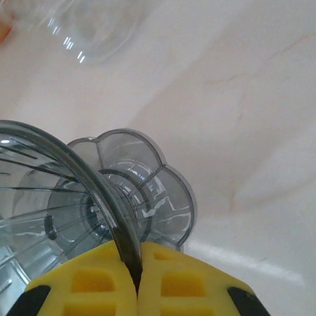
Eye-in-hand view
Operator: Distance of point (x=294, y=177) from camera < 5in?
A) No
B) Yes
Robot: A
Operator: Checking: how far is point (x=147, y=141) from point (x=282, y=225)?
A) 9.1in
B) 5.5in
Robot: B
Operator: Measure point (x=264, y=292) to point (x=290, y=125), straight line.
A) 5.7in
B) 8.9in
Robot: A
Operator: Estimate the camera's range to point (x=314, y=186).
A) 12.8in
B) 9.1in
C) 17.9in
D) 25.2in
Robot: B
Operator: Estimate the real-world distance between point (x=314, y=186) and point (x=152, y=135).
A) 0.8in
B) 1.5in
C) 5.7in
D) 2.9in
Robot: C
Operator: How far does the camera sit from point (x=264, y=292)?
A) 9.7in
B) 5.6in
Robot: A
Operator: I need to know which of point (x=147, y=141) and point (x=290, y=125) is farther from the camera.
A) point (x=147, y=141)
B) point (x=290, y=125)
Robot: A
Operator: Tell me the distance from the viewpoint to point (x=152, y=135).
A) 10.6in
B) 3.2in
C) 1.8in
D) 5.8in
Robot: A
